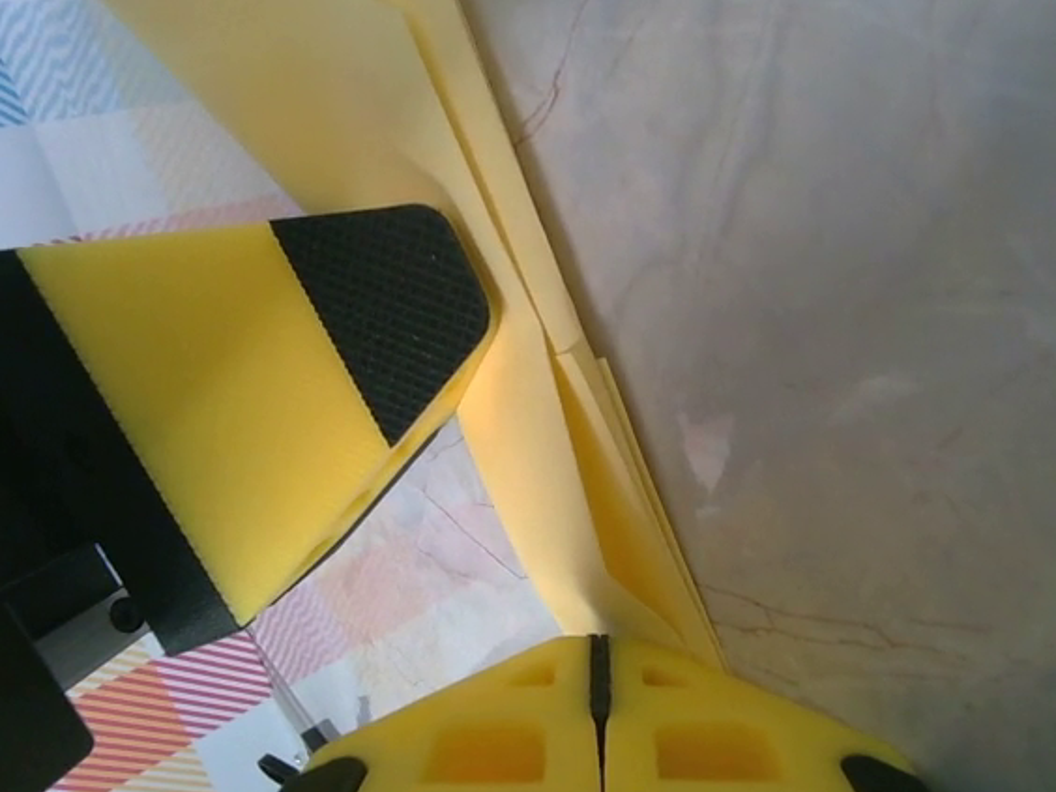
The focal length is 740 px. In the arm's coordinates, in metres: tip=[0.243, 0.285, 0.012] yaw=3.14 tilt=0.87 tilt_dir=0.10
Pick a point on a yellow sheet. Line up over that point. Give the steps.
Yellow sheet: pixel (334, 58)
Where the gripper would land: (631, 656)
Offset right in the image ≈ -0.050 m
Offset up in the image ≈ 0.069 m
Image right, in the arm's axes = (cos(yaw), sin(yaw)) = (cos(3.14), sin(3.14)) = (-1.000, 0.002)
Image up, in the arm's axes = (-sin(yaw), cos(yaw)) = (-0.002, -1.000)
Move = offset right * image right + offset up * image up = -0.050 * (-1.000, 0.002) + 0.069 * (-0.002, -1.000) = (0.050, -0.069) m
Goal = tip + move = (0.243, 0.285) + (0.050, -0.069) = (0.293, 0.216) m
Distance to move = sqrt(0.050^2 + (-0.069)^2) = 0.085 m
Lined up to begin with (within 0.02 m)? 0.085 >= 0.02, so no
